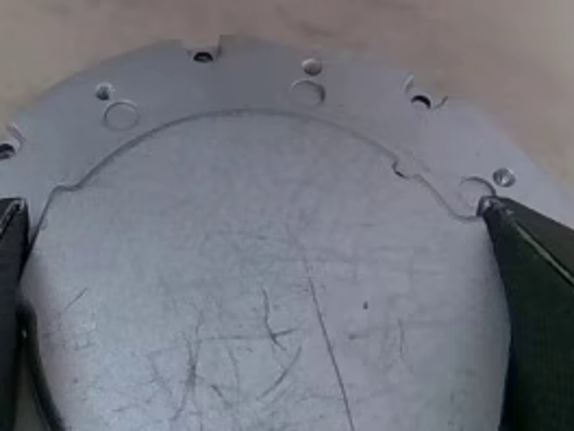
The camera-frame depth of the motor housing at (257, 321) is 0.095 meters.
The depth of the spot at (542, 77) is 0.153 meters.
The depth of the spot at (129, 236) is 0.100 meters.
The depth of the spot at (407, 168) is 0.108 meters.
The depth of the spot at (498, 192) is 0.109 meters.
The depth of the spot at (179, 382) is 0.092 meters.
